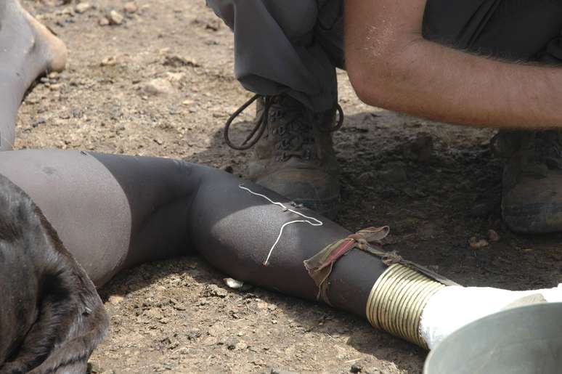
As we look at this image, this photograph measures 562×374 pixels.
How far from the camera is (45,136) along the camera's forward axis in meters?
5.45

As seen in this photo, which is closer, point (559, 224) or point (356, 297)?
point (356, 297)

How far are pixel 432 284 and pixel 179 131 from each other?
2.36m

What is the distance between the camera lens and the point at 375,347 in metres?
3.42

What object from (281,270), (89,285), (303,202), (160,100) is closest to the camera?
(89,285)

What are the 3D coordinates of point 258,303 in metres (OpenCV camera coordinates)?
(-0.05, 0.28, 3.76)

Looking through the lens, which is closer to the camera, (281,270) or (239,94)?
(281,270)

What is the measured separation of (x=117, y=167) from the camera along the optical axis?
3.87m

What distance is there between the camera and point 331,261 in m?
3.56

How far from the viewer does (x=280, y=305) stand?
147 inches

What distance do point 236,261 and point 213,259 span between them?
0.15 meters

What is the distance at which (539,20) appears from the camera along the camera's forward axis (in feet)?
14.6

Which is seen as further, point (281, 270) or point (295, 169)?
point (295, 169)

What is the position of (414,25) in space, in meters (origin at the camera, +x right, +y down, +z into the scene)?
(0.31, -0.38, 3.70)

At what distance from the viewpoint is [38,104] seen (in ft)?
19.5

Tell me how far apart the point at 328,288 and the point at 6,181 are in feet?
2.89

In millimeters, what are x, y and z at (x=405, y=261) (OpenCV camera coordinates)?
(280, 168, 3555)

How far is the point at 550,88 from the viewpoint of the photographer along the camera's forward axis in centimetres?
364

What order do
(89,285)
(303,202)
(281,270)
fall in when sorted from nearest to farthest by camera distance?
1. (89,285)
2. (281,270)
3. (303,202)

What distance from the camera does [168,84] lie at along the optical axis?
6191mm

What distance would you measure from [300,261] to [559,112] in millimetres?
691

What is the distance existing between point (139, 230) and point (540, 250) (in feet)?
3.53

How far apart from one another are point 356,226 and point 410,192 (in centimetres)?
38
